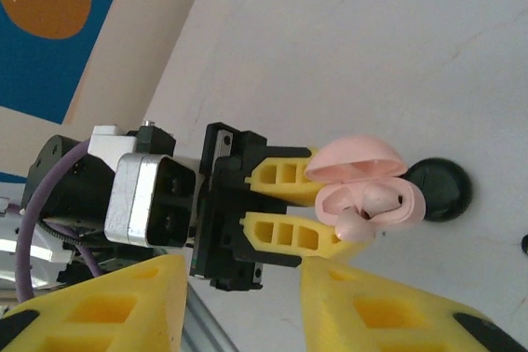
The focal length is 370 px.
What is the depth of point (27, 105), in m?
0.69
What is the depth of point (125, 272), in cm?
7.9
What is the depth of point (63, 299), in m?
0.07
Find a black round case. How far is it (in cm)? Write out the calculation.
Pixel: (440, 187)
Opposite edges: (427, 158), (456, 216)
Apparent span = sqrt((456 - 427)**2 + (216 - 158)**2) = 65 px
Physical span ~ 4.7 cm
Distance from the camera = focal length * physical span / apparent span = 370 * 4.7 / 65 = 26.8 cm
